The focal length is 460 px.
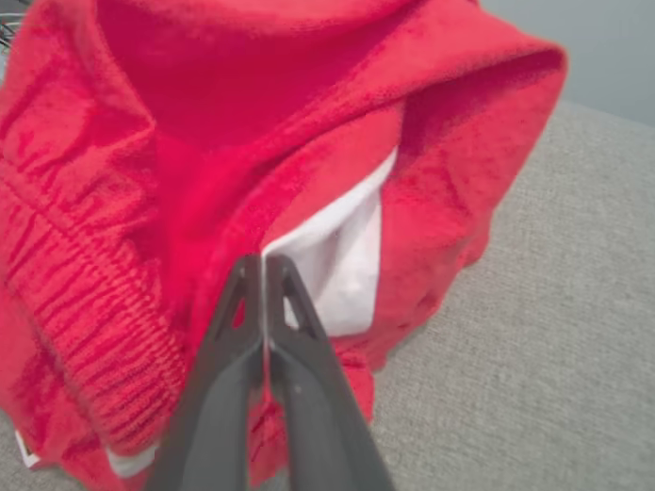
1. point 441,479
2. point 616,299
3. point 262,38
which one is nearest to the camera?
point 262,38

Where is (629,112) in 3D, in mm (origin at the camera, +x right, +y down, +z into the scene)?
(351, -156, 564)

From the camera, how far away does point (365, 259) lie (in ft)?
0.37

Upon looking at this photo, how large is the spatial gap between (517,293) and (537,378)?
0.121 feet

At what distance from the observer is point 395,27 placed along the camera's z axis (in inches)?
4.72

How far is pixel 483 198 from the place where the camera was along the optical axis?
123mm

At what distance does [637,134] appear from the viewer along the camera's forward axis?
0.31 metres

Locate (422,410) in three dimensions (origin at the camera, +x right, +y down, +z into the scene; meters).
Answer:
(0.031, 0.055, 0.158)

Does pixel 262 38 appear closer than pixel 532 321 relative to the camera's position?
Yes

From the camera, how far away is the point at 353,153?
112mm

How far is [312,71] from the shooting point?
117mm

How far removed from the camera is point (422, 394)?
162mm

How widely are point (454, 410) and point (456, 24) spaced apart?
119 mm

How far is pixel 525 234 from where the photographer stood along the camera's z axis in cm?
22.0

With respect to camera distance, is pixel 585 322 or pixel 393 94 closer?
pixel 393 94

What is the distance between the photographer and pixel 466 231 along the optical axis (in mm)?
125

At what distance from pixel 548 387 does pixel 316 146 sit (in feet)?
0.40

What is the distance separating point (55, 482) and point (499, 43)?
173 millimetres

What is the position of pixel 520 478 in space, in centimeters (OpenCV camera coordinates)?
(5.9, 7.2, 14.8)

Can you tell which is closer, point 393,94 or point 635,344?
point 393,94

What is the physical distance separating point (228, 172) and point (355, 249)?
0.04 meters

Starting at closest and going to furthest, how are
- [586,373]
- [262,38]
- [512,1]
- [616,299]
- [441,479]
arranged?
[262,38], [441,479], [586,373], [616,299], [512,1]

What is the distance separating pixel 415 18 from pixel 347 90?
0.03m
